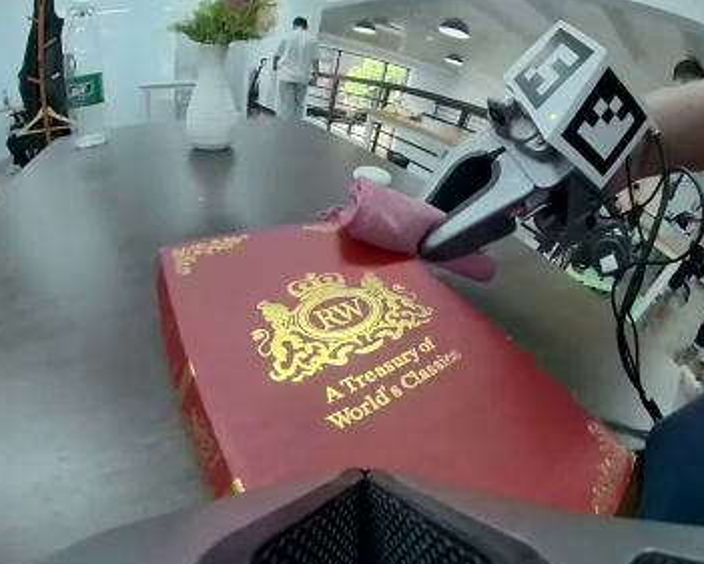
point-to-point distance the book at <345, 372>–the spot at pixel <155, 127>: 94.7 cm
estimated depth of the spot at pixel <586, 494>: 9.2 cm
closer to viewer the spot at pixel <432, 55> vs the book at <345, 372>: the book at <345, 372>
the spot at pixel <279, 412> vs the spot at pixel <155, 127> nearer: the spot at pixel <279, 412>
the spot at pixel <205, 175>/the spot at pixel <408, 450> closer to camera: the spot at pixel <408, 450>
